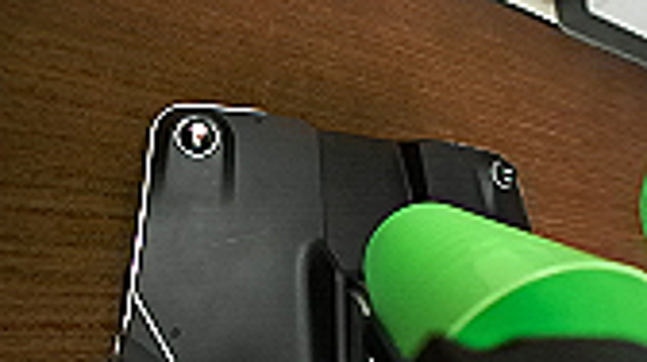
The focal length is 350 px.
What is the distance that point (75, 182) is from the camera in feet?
1.506

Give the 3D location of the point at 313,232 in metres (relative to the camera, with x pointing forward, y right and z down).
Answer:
(0.462, -0.013, 0.069)

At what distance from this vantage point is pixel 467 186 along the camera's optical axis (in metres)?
0.629

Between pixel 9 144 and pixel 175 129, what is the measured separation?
25.6 centimetres

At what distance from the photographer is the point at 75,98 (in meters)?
0.514

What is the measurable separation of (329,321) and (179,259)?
191 millimetres

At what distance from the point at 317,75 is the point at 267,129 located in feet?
0.959

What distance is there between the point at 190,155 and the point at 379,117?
374 millimetres

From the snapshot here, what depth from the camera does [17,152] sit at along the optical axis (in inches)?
19.22

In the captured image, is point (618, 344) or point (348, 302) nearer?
point (618, 344)

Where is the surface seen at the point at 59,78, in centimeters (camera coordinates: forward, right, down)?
(54.0, -40.8, -15.8)

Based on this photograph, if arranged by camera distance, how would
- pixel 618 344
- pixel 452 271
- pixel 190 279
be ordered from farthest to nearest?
1. pixel 190 279
2. pixel 452 271
3. pixel 618 344

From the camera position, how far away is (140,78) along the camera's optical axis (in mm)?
527

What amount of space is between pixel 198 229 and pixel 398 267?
12.72 inches

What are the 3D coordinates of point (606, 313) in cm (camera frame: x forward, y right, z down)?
(13.2, 10.7, 5.0)

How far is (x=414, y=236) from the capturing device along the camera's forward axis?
0.513ft

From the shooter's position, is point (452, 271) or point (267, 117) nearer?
point (452, 271)

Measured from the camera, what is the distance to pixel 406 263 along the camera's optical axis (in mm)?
149

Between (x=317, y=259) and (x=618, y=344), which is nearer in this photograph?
(x=618, y=344)

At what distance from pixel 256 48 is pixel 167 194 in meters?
0.402

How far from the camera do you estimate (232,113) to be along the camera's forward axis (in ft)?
1.596

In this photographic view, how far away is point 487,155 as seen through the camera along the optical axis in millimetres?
672

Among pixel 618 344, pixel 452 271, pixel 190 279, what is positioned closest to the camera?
pixel 618 344
